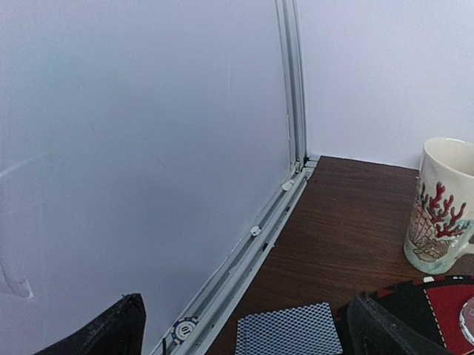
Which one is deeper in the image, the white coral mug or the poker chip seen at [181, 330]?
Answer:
the poker chip
